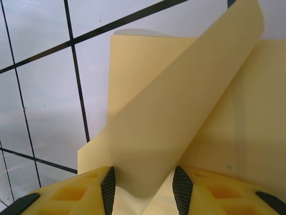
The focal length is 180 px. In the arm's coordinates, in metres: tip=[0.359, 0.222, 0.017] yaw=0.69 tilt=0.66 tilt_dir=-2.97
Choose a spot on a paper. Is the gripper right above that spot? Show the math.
Paper: at (178, 121)
Where the gripper would land: (146, 174)
Error right in the picture ~ 0.018 m
Error up in the picture ~ 0.031 m
Picture right, in the arm's axes = (cos(yaw), sin(yaw)) = (cos(0.69), sin(0.69)) = (0.771, 0.637)
Picture up, in the arm's axes = (-sin(yaw), cos(yaw)) = (-0.637, 0.771)
Move = error right * picture right + error up * picture up = 0.018 * (0.771, 0.637) + 0.031 * (-0.637, 0.771) = (-0.006, 0.035) m
Goal = tip + move = (0.359, 0.222) + (-0.006, 0.035) = (0.353, 0.257) m
Distance to move = sqrt((-0.006)**2 + 0.035**2) = 0.036 m
Lined up (within 0.02 m)? 0.036 >= 0.02, so no
